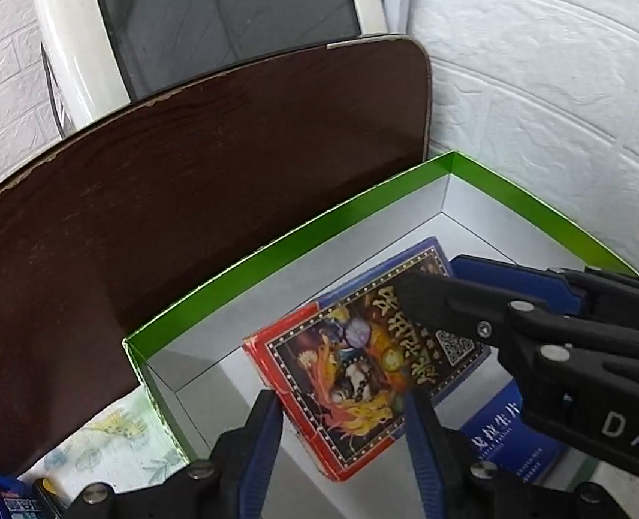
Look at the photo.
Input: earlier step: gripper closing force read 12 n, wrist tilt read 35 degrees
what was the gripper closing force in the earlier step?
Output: the gripper closing force was 12 n.
Input: Are the camera and point 521,225 more than 16 cm apart? (yes/no)
Output: yes
Input: What's the distance to the green box near 288,251 from the camera position? (Unit: cm) Leave out the unit.
Output: 22.3
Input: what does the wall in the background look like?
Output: it's a white wall with a textured brick pattern.
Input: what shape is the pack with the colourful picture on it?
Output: a flat rectangular box
Input: how far point 458,353 from the spot near 504,431
(Unit: cm) Leave out the unit.
Output: 8.3
Input: Give the depth of the card pack near 354,371 relative to the camera. (Unit: cm) Leave out the unit.
Output: 11.9
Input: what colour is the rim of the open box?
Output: the rim of the open box is green.
